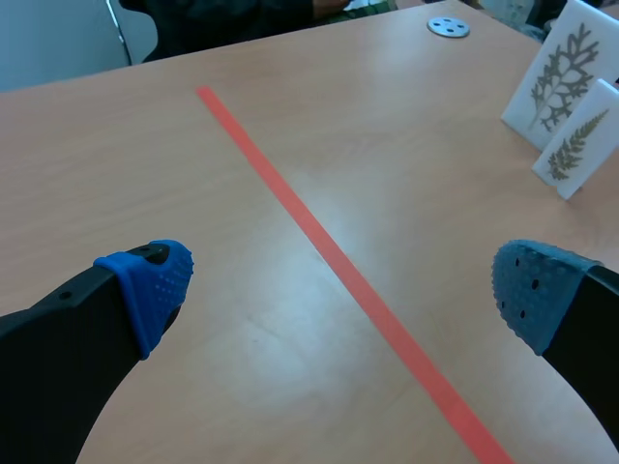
- closest between the spot at pixel (570, 436) and the spot at pixel (562, 208): The spot at pixel (570, 436)
- measured distance the spot at pixel (147, 163) to the spot at pixel (598, 130): 0.460 m
- direct distance the spot at pixel (570, 436)–the spot at pixel (93, 196): 0.444 m
- depth of the spot at pixel (147, 163): 0.396 m
